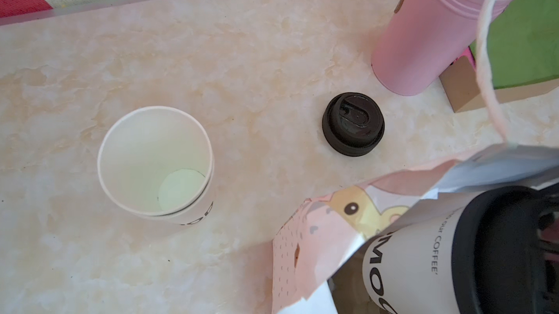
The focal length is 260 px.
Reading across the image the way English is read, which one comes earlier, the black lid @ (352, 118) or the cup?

The cup

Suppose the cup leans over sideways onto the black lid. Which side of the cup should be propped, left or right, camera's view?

Right

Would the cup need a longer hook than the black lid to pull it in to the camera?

No

